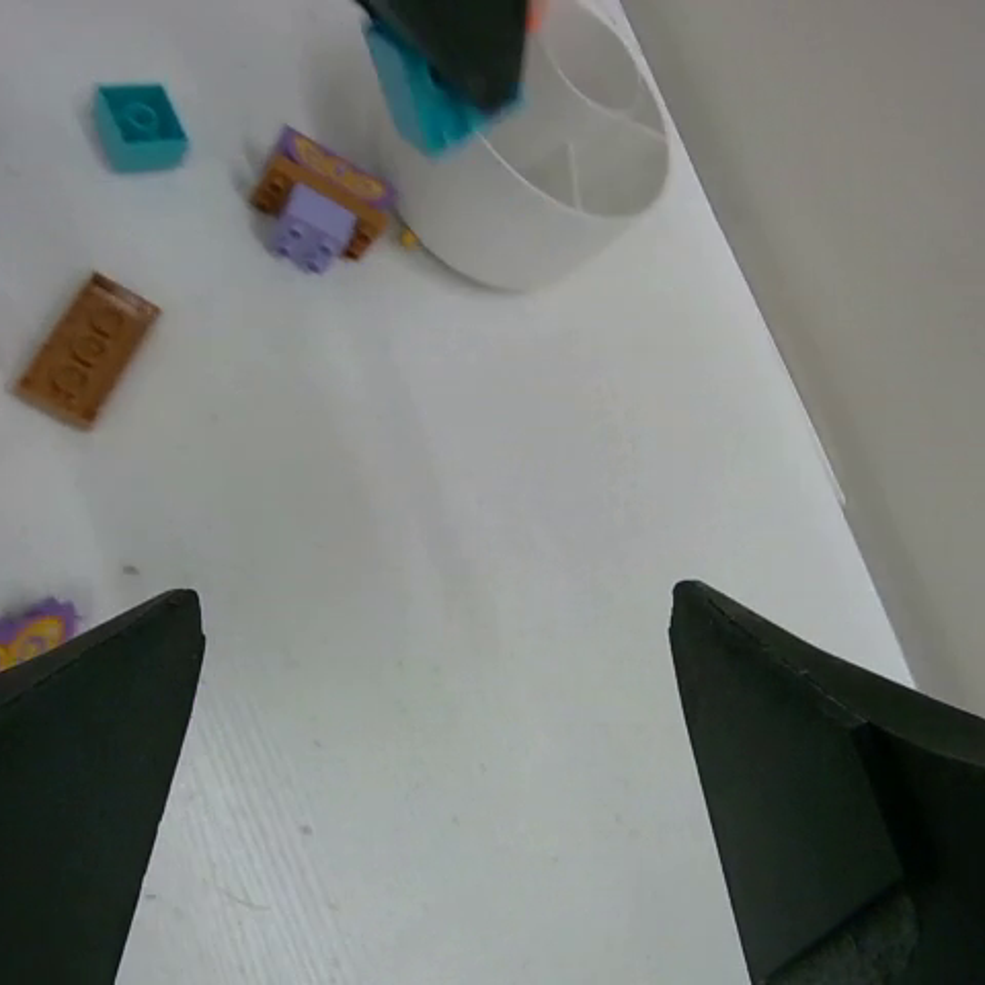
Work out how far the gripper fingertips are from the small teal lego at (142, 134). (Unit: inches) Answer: ~12.4 inches
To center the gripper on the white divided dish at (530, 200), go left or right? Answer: Right
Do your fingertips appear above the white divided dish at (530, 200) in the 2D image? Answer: No
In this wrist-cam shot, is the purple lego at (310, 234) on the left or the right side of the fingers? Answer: Left
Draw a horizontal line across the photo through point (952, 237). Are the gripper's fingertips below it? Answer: Yes
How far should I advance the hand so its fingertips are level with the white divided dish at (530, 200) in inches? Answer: ~11.0 inches
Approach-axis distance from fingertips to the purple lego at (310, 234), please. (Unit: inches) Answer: ~10.5 inches
